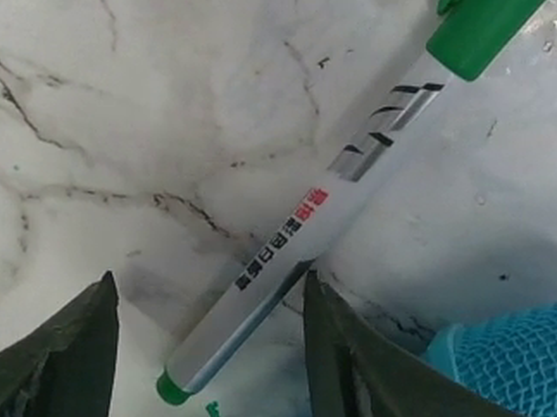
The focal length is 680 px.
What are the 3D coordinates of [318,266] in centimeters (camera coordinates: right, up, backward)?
(0.9, -1.3, -15.3)

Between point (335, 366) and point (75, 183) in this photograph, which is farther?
point (75, 183)

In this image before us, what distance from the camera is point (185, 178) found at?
0.470 ft

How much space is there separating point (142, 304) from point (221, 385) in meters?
0.031

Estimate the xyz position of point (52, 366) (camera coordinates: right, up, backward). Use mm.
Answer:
(-33, -23, -98)

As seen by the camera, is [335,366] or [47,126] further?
[47,126]

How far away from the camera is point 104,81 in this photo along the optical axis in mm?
133

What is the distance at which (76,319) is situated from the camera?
4.71 inches

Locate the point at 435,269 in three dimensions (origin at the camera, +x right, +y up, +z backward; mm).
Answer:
(35, -14, -153)

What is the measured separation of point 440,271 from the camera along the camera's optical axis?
0.504ft

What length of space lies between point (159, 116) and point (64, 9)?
1.07 inches

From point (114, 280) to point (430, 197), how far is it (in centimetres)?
7.1

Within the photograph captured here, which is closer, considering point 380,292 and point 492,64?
point 492,64

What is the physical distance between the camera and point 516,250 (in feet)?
0.494

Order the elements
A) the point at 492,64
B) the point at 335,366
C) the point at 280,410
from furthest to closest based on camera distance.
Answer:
the point at 280,410, the point at 492,64, the point at 335,366

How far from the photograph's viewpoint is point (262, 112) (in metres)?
0.136

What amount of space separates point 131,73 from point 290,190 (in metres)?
0.041

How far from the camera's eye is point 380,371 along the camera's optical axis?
9.7 centimetres

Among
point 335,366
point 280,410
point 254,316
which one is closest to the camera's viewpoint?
point 335,366

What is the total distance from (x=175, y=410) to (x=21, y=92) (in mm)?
91

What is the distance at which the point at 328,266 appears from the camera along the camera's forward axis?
0.153 metres

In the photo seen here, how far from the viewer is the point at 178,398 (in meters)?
0.161

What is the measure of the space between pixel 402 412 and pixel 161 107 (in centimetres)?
8.1
